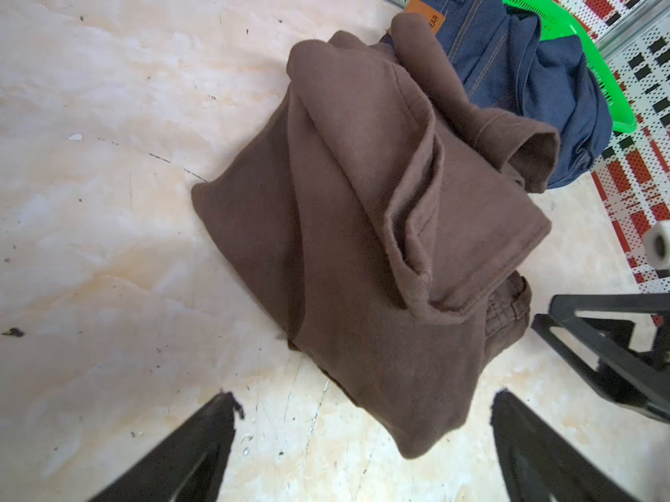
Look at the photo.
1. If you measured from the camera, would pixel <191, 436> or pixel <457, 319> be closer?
Pixel <191, 436>.
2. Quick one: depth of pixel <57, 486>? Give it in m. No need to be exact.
Roughly 0.16 m.
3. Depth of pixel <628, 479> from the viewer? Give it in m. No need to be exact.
Roughly 0.31 m.
